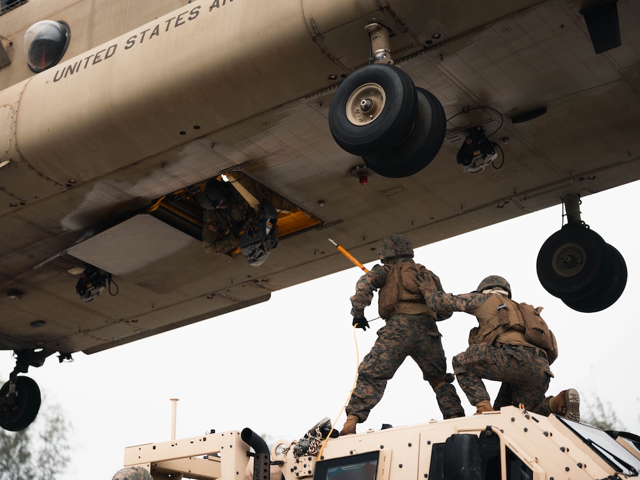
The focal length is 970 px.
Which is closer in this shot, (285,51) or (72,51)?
(285,51)

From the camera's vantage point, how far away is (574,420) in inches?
304

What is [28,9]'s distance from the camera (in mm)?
13046

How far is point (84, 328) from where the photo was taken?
16429 mm

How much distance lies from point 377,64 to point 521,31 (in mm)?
1470

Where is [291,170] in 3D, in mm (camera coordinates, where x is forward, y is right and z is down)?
(11669, -338, -831)

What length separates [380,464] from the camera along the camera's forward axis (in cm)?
727

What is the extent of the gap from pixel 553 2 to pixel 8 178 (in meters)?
6.58

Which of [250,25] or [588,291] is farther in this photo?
[588,291]

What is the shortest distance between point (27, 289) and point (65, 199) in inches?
128

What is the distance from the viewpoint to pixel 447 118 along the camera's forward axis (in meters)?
10.7

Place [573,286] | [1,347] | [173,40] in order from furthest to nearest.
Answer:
[1,347], [573,286], [173,40]

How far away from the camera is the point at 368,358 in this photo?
29.0 feet

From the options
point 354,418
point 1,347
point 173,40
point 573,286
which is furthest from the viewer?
point 1,347

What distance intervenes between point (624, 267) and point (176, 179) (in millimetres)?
5675

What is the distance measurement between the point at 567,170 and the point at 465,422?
5548 millimetres

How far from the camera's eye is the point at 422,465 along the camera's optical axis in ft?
23.3

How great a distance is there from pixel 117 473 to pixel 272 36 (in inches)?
170

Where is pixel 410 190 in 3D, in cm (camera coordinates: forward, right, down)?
(1223, 114, -62)

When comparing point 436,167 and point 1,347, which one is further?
point 1,347

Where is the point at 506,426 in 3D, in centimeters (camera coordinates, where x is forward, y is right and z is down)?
(696, 134, 133)

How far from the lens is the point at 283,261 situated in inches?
560

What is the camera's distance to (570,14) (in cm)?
896
